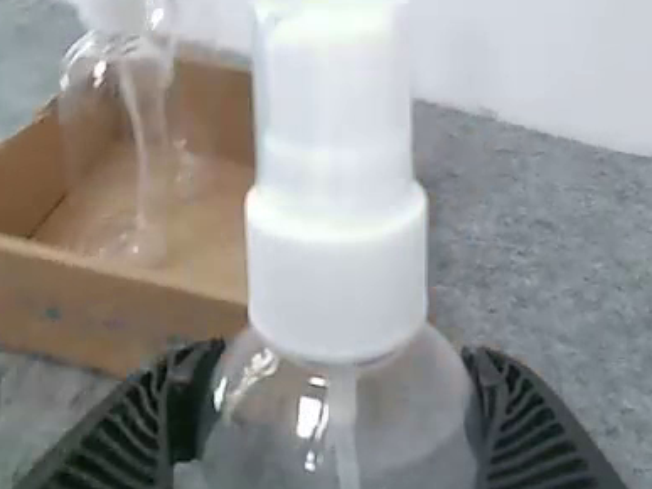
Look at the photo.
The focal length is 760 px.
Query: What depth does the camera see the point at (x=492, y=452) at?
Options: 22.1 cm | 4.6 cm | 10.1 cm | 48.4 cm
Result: 10.1 cm
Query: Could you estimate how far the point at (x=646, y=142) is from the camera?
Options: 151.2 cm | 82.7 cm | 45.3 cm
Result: 45.3 cm
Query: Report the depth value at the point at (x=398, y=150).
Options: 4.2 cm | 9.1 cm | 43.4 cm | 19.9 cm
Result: 9.1 cm
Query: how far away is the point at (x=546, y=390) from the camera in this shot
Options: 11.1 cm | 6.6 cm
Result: 11.1 cm
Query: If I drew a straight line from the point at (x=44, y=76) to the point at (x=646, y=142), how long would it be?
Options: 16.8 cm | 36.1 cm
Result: 36.1 cm
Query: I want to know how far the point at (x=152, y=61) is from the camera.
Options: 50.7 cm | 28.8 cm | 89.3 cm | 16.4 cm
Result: 28.8 cm
